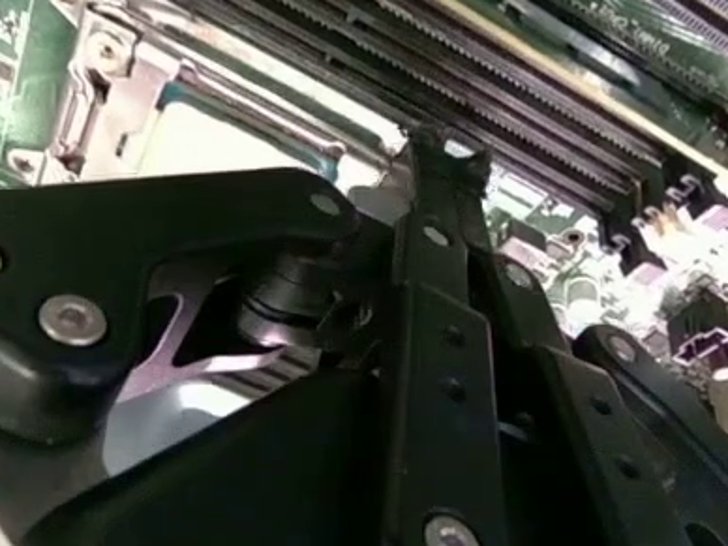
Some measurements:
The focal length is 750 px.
Give me the range from the camera to the point at (x=87, y=226). Measure in centimetres.
8.5 cm
What's the camera depth reading for the point at (x=299, y=293)? Measure in centimetres.
10.7 cm
What's the z-distance of the point at (x=605, y=158) from the camera? Measure in centimetres.
15.5 cm
Distance between the point at (x=299, y=293) and the point at (x=605, y=158) please
Measure in centimetres.
8.2 cm
